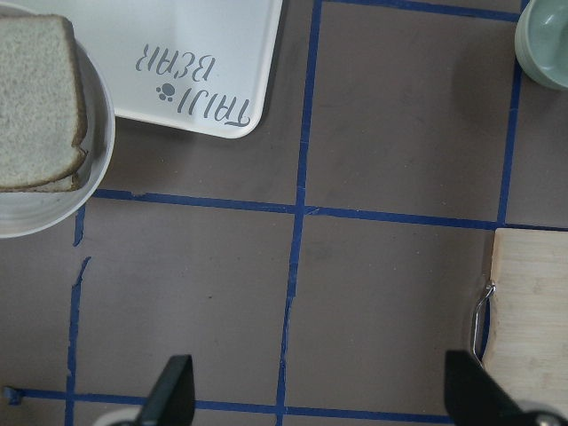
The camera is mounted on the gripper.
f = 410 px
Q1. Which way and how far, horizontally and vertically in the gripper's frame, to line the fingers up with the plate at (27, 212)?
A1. 239 millimetres left, 36 millimetres up.

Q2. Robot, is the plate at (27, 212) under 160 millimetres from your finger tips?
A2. No.

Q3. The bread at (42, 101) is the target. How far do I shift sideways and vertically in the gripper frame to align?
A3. 198 millimetres left, 125 millimetres up.

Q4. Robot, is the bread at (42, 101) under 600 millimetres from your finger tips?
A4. Yes.

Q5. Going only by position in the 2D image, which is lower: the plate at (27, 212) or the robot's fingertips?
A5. The robot's fingertips.

